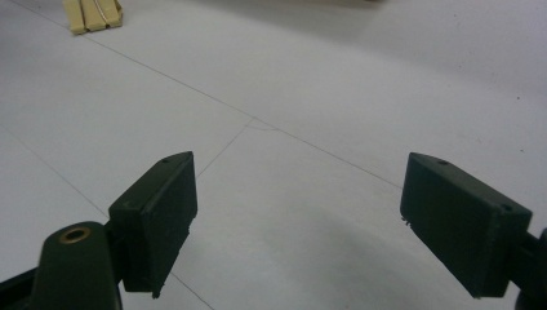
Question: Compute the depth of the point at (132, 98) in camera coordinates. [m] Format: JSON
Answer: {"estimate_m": 0.192}

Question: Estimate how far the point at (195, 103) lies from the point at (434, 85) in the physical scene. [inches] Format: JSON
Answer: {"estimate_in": 6.2}

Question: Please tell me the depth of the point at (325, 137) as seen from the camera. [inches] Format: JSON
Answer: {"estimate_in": 6.4}

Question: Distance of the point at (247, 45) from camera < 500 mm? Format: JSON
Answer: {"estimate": true}

